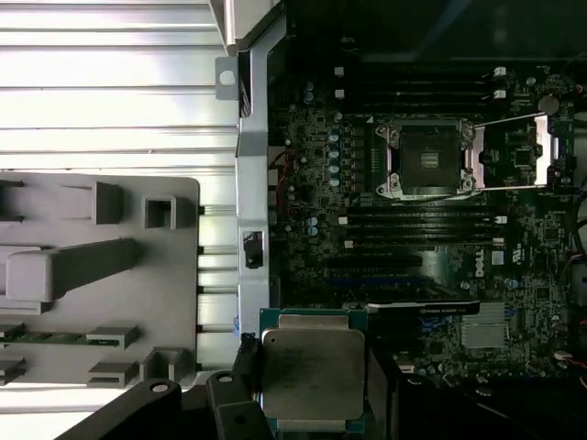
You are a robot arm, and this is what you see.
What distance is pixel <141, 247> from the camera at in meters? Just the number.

0.356

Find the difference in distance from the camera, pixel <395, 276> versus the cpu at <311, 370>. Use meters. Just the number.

0.201

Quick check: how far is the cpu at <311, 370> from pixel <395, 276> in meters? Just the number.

0.222

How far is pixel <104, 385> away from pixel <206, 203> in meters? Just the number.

0.196

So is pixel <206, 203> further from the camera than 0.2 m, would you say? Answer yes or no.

Yes

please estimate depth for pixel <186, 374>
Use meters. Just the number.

0.352

